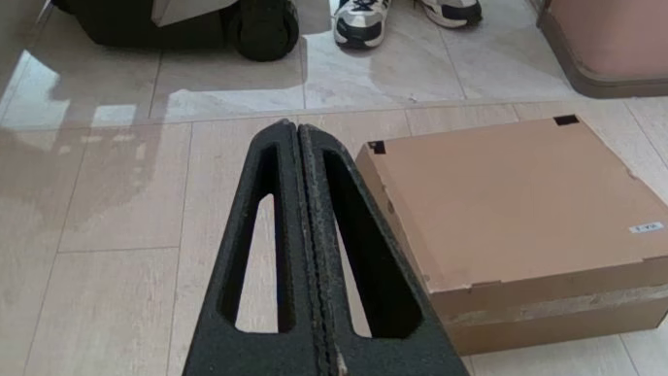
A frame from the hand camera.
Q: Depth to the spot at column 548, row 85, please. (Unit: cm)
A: 128.7 cm
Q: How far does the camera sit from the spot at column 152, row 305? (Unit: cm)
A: 92.0 cm
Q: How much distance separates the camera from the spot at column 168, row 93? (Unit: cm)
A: 125.9 cm
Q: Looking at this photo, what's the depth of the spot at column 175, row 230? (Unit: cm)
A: 101.7 cm
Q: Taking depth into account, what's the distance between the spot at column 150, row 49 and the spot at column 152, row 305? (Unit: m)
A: 0.675 m
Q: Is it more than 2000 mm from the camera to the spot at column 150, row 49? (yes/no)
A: no
